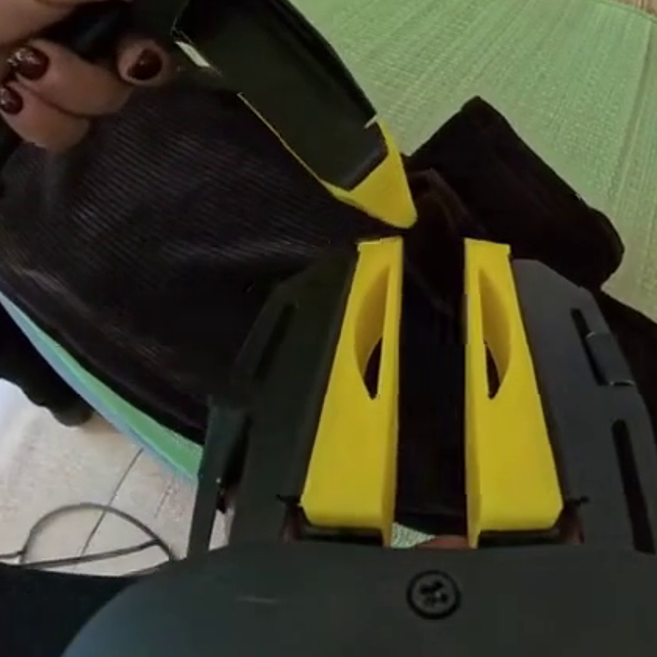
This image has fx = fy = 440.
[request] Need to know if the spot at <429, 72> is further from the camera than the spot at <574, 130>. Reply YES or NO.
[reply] YES
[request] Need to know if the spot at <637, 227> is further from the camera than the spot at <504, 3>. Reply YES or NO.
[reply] NO
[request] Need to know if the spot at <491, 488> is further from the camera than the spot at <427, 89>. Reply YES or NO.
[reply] NO
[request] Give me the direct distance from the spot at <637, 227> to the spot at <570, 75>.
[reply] 26.4 centimetres
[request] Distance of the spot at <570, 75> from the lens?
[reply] 48.0 centimetres
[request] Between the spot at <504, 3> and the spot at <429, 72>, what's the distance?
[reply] 23.8 centimetres
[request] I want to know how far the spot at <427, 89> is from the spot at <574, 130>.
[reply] 20.2 centimetres
